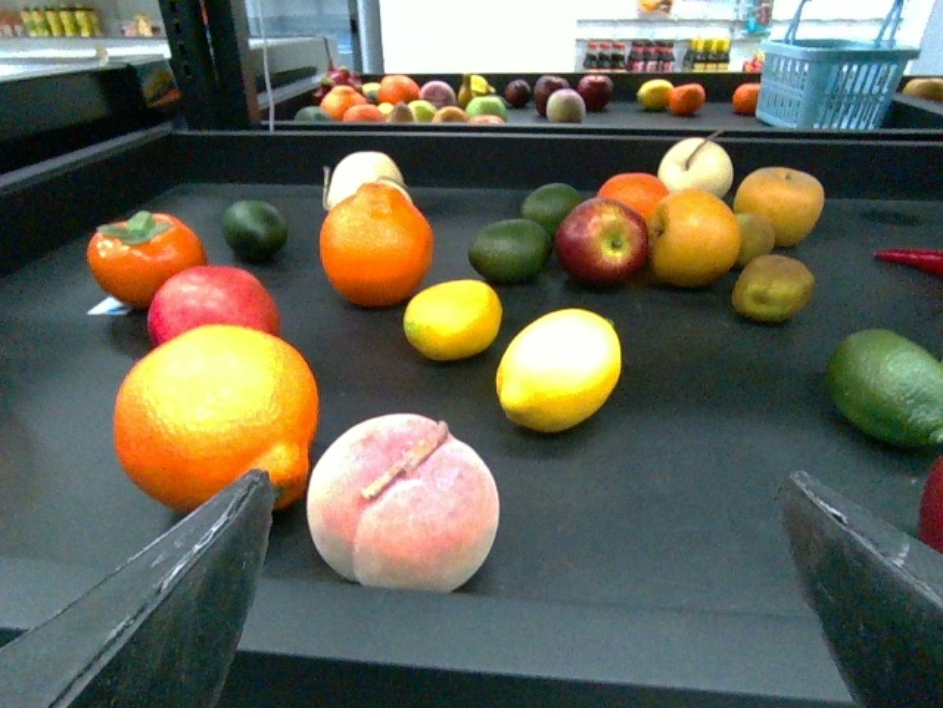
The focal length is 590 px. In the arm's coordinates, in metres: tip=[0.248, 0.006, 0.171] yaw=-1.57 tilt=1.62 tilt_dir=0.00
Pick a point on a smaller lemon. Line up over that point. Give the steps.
Smaller lemon: pixel (453, 319)
Where the gripper would land: below the image
Error right in the image ≈ -0.026 m
Error up in the image ≈ 0.313 m
Image right, in the arm's axes = (cos(yaw), sin(yaw)) = (cos(-1.57), sin(-1.57)) = (0.001, -1.000)
Image up, in the arm's axes = (-sin(yaw), cos(yaw)) = (1.000, 0.001)
Move = error right × image right + error up × image up = -0.026 × (0.001, -1.000) + 0.313 × (1.000, 0.001) = (0.313, 0.026) m
Goal = tip + move = (0.248, 0.006) + (0.313, 0.026) = (0.561, 0.032) m
Distance to move = √(0.313² + 0.026²) = 0.314 m
Already lined up (within 0.02 m)? 0.314 ≥ 0.02, so no
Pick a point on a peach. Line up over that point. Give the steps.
Peach: pixel (402, 502)
Where the gripper would land: below the image
Error right in the image ≈ -0.038 m
Error up in the image ≈ 0.102 m
Image right, in the arm's axes = (cos(yaw), sin(yaw)) = (cos(-1.57), sin(-1.57)) = (0.001, -1.000)
Image up, in the arm's axes = (-sin(yaw), cos(yaw)) = (1.000, 0.001)
Move = error right × image right + error up × image up = -0.038 × (0.001, -1.000) + 0.102 × (1.000, 0.001) = (0.102, 0.038) m
Goal = tip + move = (0.248, 0.006) + (0.102, 0.038) = (0.350, 0.044) m
Distance to move = √(0.102² + 0.038²) = 0.109 m
Already lined up (within 0.02 m)? 0.109 ≥ 0.02, so no
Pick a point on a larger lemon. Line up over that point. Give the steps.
Larger lemon: pixel (559, 369)
Where the gripper would land: below the image
Error right in the image ≈ 0.040 m
Error up in the image ≈ 0.229 m
Image right, in the arm's axes = (cos(yaw), sin(yaw)) = (cos(-1.57), sin(-1.57)) = (0.001, -1.000)
Image up, in the arm's axes = (-sin(yaw), cos(yaw)) = (1.000, 0.001)
Move = error right × image right + error up × image up = 0.040 × (0.001, -1.000) + 0.229 × (1.000, 0.001) = (0.229, -0.040) m
Goal = tip + move = (0.248, 0.006) + (0.229, -0.040) = (0.477, -0.034) m
Distance to move = √(0.229² + (-0.040)²) = 0.232 m
Already lined up (within 0.02 m)? 0.232 ≥ 0.02, so no
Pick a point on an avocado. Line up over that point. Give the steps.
Avocado: pixel (889, 387)
Where the gripper would land: below the image
Error right in the image ≈ 0.238 m
Error up in the image ≈ 0.224 m
Image right, in the arm's axes = (cos(yaw), sin(yaw)) = (cos(-1.57), sin(-1.57)) = (0.001, -1.000)
Image up, in the arm's axes = (-sin(yaw), cos(yaw)) = (1.000, 0.001)
Move = error right × image right + error up × image up = 0.238 × (0.001, -1.000) + 0.224 × (1.000, 0.001) = (0.224, -0.238) m
Goal = tip + move = (0.248, 0.006) + (0.224, -0.238) = (0.472, -0.232) m
Distance to move = √(0.224² + (-0.238)²) = 0.327 m
Already lined up (within 0.02 m)? 0.327 ≥ 0.02, so no
